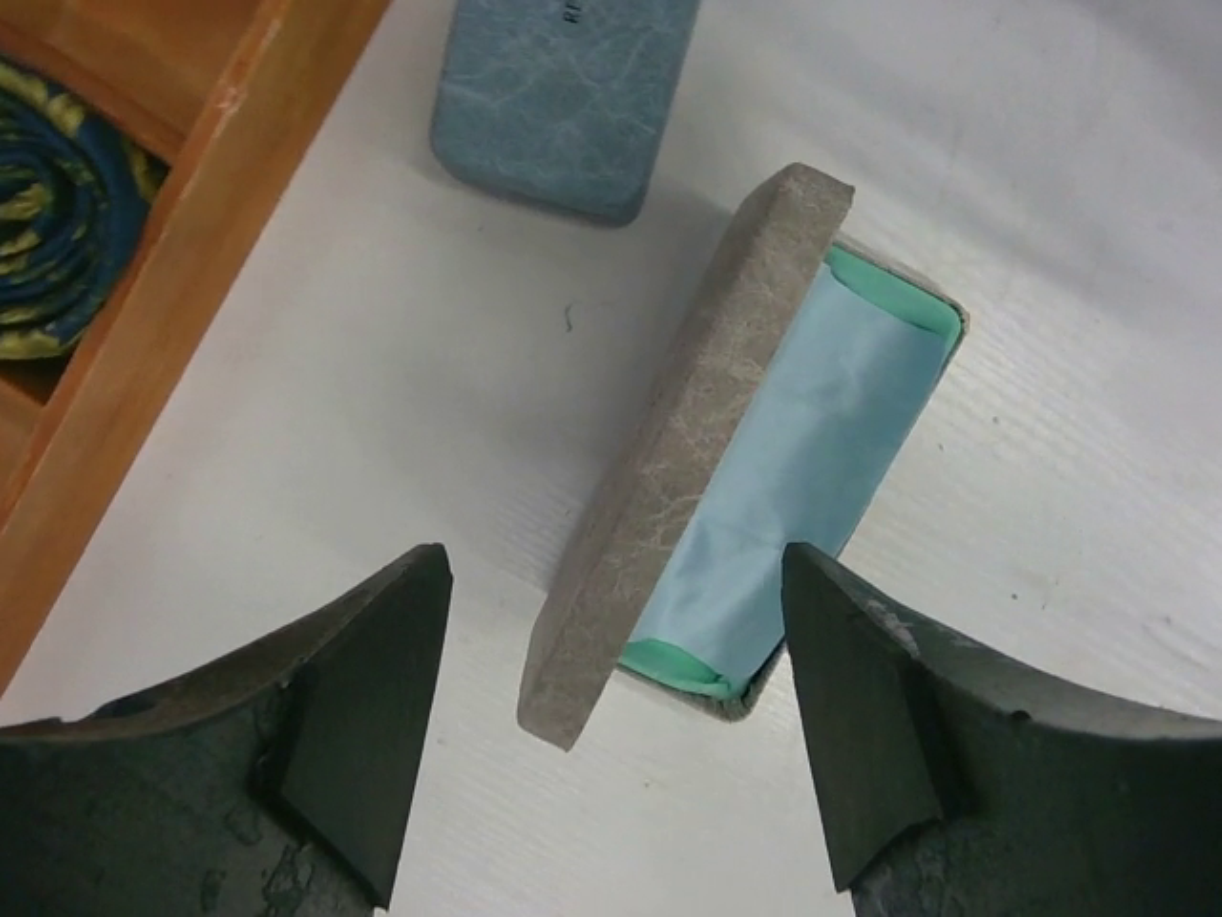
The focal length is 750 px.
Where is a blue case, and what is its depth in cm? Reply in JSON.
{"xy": [558, 86], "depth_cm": 21.0}
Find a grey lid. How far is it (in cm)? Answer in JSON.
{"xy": [778, 237], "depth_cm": 16.9}
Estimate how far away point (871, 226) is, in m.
0.247
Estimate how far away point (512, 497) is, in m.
0.267
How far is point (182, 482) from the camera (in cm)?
26.9
